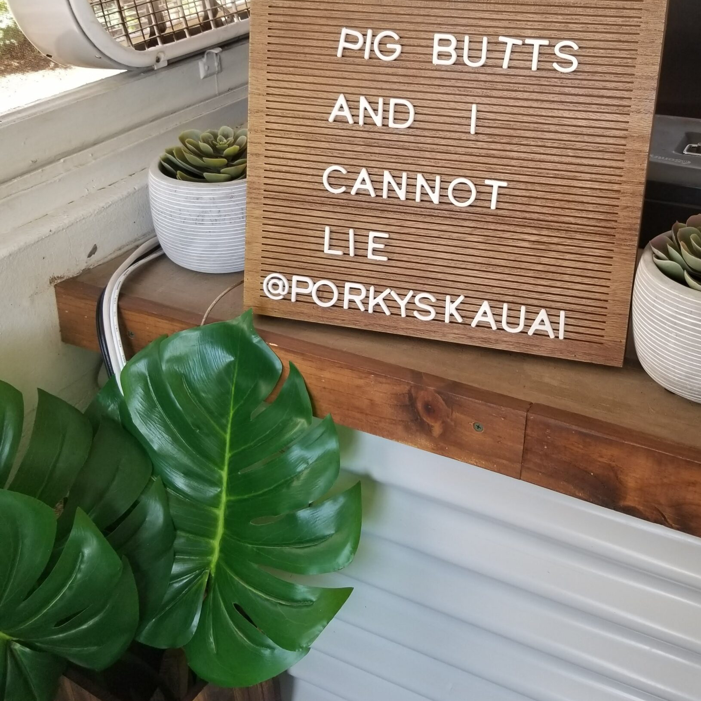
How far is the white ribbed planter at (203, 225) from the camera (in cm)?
87.9
